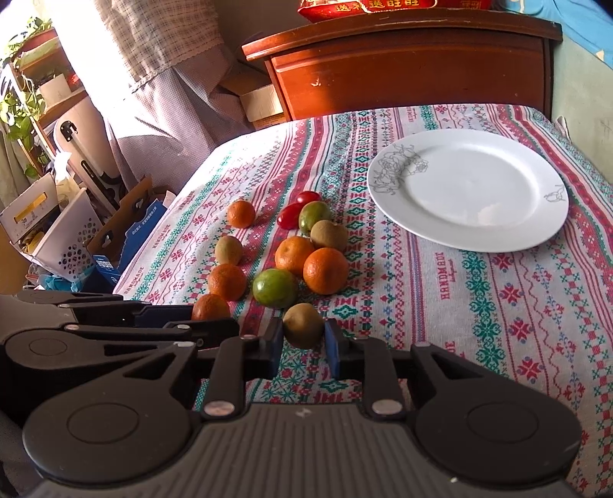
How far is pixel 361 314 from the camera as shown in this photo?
182 millimetres

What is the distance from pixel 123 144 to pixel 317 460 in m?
0.741

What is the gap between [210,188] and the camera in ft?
1.258

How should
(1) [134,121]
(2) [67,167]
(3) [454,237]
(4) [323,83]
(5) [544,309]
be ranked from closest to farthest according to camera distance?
1. (5) [544,309]
2. (3) [454,237]
3. (4) [323,83]
4. (1) [134,121]
5. (2) [67,167]

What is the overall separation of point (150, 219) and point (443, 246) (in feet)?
1.804

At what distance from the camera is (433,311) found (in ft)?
0.553

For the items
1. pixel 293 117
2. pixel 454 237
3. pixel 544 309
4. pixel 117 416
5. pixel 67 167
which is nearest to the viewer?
pixel 117 416

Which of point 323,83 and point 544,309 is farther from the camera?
point 323,83

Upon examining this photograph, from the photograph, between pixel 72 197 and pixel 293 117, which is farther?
pixel 72 197

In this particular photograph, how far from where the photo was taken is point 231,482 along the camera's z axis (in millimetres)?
36

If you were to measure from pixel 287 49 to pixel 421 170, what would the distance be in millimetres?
280

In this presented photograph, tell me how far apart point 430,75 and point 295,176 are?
10.01 inches

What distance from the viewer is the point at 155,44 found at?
1.341 ft

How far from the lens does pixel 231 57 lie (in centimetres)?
58.0

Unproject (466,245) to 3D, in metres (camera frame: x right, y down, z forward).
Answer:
(0.115, -0.009, 0.178)

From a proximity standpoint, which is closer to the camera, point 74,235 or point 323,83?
point 323,83

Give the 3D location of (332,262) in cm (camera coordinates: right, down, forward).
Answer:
(2.0, 0.3, 19.1)

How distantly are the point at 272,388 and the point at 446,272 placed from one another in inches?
5.47

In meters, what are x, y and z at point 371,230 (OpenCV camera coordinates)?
(0.057, -0.024, 0.235)

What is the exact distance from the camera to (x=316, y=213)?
24.0 cm

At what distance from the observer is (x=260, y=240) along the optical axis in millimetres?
272

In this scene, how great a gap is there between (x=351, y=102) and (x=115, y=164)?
0.687 meters

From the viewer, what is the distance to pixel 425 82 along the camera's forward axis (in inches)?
13.02
